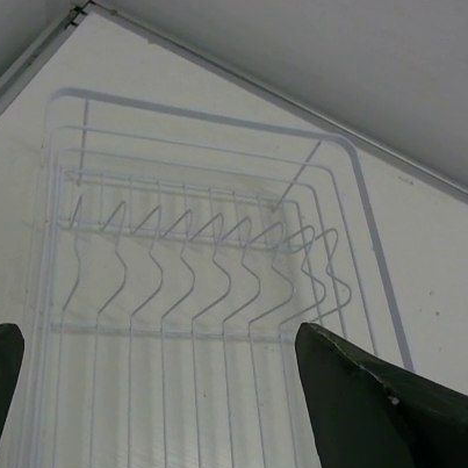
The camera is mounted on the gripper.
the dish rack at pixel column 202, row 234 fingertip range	0.343 m.
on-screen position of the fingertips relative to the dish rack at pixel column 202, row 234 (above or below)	Below.
